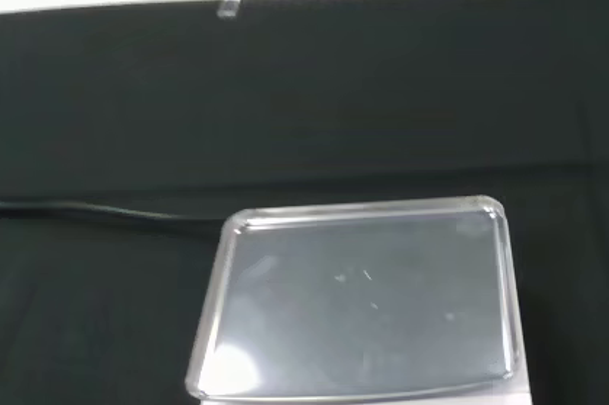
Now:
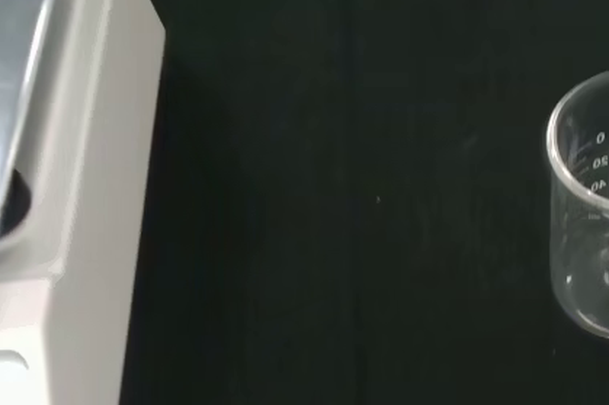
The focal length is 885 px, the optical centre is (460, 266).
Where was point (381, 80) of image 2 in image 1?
out of view
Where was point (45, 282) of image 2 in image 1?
[527, 394]
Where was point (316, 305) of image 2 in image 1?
out of view
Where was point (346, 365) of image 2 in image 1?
out of view
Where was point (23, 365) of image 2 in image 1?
out of view
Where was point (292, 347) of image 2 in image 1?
out of view
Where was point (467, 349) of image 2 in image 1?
out of view
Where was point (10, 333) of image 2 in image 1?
out of view
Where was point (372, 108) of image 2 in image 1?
out of view
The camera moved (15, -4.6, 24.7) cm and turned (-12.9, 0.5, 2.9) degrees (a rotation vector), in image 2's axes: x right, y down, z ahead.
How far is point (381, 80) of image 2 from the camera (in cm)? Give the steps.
In image 1: out of view, so can't triangulate
Depth ≈ 36.4 cm
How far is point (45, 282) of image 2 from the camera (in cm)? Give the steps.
In image 1: (527, 394)
Lens distortion: small
Corrected for the turn = (527, 394) rotated by (12.9, -0.5, -2.9) degrees = (520, 190)
Parallax in x = 520 − 45 = 475 px
Pixels from centre = 520 − 460 = 60 px
Depth = (focal length × move right − pixels from centre × move ahead) / parallax = (885 × 15 − 60 × 24.7) / 475 = (13275 − 1482) / 475 = 11793 / 475 = 24.8 cm
